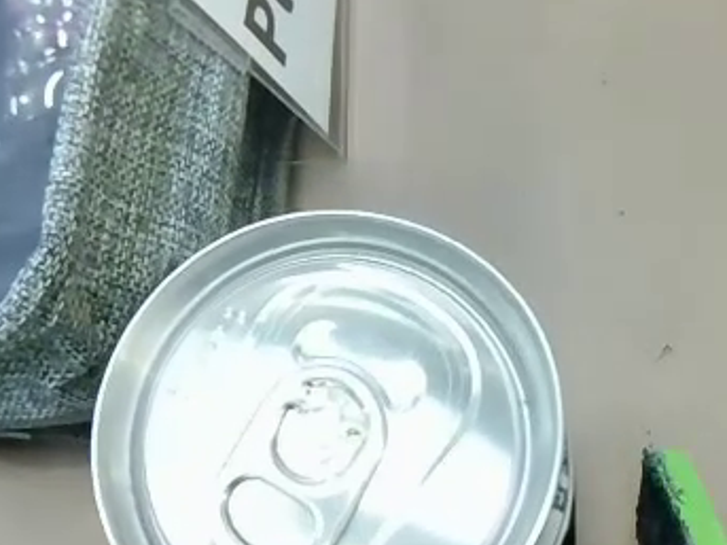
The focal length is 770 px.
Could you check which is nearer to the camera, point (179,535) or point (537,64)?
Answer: point (179,535)
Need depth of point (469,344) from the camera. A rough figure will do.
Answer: 3 inches
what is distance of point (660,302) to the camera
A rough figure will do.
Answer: 8 inches
